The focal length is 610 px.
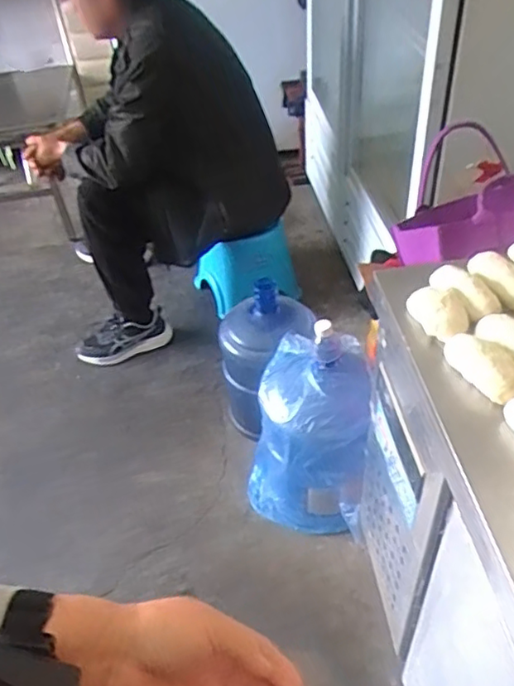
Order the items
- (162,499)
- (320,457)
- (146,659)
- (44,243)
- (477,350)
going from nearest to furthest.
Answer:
(146,659)
(477,350)
(320,457)
(162,499)
(44,243)

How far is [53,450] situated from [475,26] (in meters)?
1.39

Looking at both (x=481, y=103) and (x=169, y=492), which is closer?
(x=481, y=103)

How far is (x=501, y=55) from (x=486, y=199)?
1.311 feet

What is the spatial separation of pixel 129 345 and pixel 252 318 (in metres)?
0.57

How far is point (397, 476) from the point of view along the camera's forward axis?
898 mm

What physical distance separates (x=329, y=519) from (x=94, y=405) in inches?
30.00

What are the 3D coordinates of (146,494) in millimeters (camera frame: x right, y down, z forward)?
(-282, 387, 1561)

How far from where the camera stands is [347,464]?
1.23m

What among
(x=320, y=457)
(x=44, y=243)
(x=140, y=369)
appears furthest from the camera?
(x=44, y=243)

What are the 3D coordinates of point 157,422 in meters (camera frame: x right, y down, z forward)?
(-0.279, 0.223, 1.721)

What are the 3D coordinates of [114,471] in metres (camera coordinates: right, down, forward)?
(-0.375, 0.338, 1.613)

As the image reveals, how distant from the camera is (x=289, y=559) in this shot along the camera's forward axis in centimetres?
139.0

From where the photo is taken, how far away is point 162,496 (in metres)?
1.55

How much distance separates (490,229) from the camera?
968 mm

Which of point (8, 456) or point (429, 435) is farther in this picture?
point (8, 456)

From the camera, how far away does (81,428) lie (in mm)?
1693

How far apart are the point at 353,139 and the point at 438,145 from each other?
3.361ft

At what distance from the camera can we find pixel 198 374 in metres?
1.86

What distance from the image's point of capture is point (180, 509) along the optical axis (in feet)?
5.00

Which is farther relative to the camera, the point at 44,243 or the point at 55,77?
the point at 44,243

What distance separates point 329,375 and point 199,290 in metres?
1.09

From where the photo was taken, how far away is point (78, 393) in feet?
6.00
